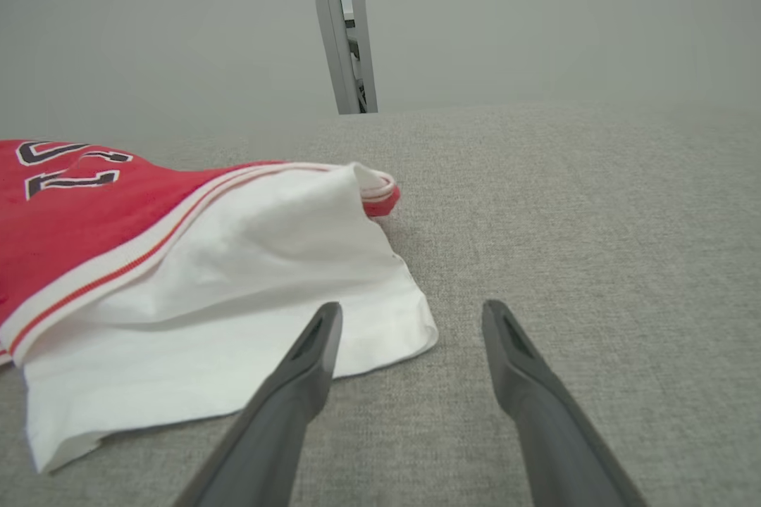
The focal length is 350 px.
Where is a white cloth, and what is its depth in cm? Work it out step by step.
Pixel: (161, 358)
Edge pixels: (25, 365), (392, 250)
Apparent size = sqrt((392 - 25)**2 + (365 - 250)**2) = 385 px
Real size ~ 13.5 cm
Depth = focal length * real size / apparent size = 350 * 13.5 / 385 = 12.3 cm
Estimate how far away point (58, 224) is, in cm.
13.0
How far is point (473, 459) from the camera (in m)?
0.097
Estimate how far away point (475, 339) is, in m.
0.122
